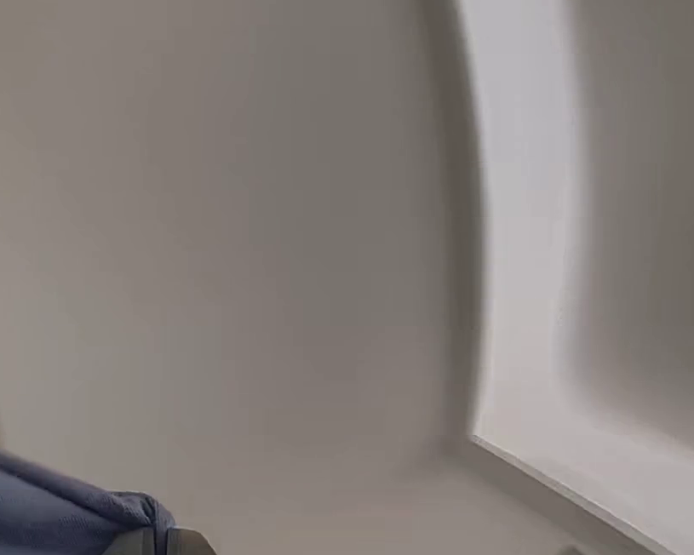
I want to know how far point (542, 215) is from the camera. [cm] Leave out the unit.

210.8

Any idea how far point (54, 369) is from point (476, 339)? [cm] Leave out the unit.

168.2

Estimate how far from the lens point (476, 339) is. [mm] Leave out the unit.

2117

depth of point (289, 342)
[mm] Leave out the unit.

1689

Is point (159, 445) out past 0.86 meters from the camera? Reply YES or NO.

YES

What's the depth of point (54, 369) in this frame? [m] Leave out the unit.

1.182

